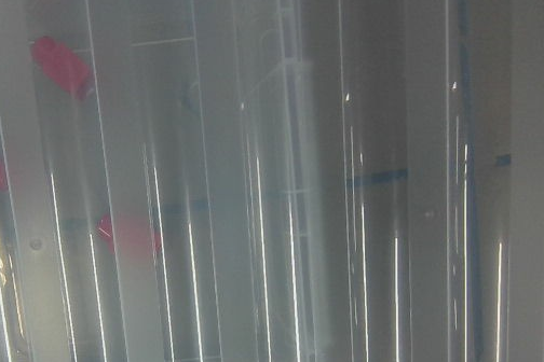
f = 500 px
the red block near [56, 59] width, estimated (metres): 0.03
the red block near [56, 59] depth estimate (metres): 0.46
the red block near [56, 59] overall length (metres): 0.06
